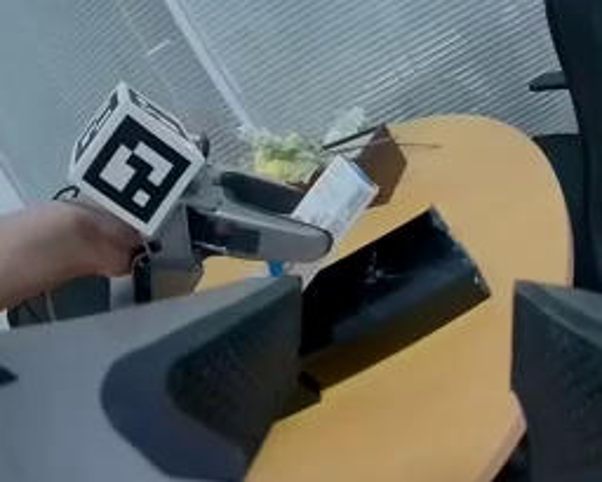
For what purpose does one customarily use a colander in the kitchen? Draining liquid from food
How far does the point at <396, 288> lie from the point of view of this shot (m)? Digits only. 0.425
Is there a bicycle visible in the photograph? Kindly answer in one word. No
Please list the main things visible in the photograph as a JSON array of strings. ["table", "black box", "white packet or small box", "flowers", "brown container", "cube with a black-and-white marker", "gripper", "hand", "window blinds", "black chair"]
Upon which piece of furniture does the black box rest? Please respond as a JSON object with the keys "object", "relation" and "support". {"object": "black box", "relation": "on", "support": "table"}
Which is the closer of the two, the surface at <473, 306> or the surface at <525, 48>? surface at <473, 306>
